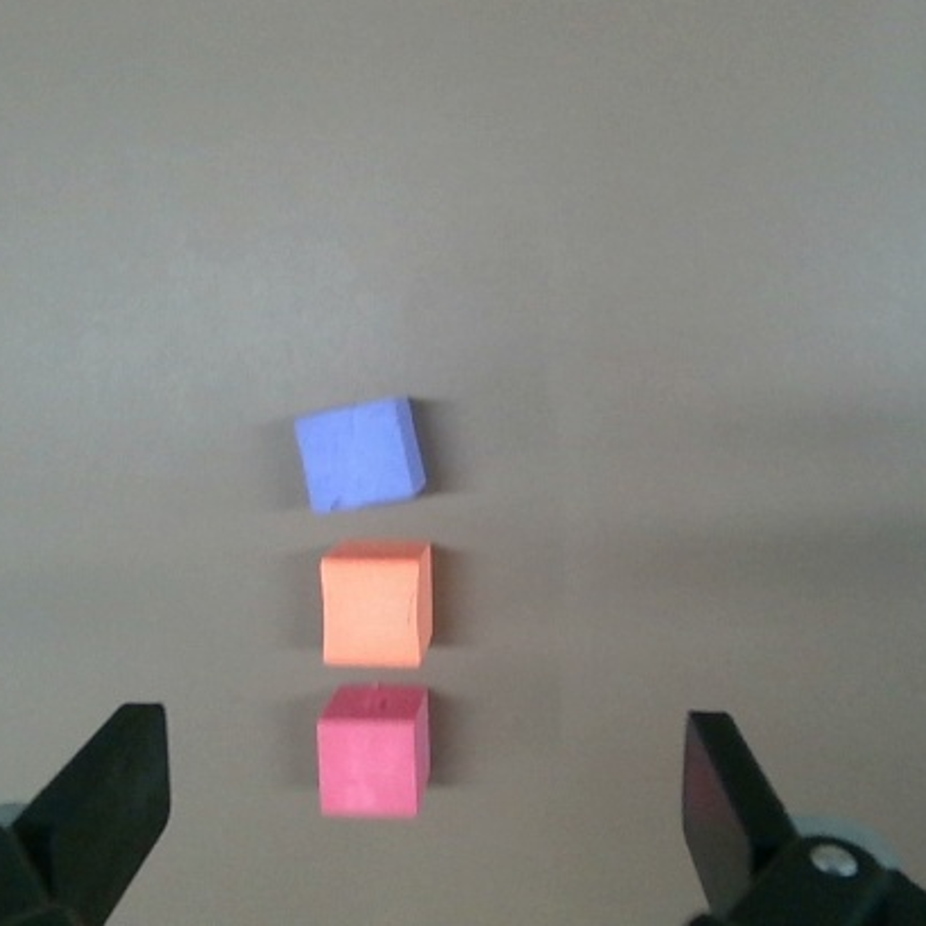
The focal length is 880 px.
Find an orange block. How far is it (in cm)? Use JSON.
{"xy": [379, 601], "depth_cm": 52.3}
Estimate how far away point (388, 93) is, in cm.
55.8
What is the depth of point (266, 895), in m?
0.603
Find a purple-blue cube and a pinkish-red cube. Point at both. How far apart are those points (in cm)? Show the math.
Purple-blue cube: at (358, 453), depth: about 51.7 cm
Pinkish-red cube: at (374, 750), depth: about 53.1 cm
Gap across the image: about 18.0 cm
Depth gap = 53.1 - 51.7 = 1.4 cm
Total distance = sqrt(gap across the image^2 + depth gap^2) = sqrt(18.0^2 + 1.4^2) = 18.1 cm
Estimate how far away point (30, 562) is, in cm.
59.6
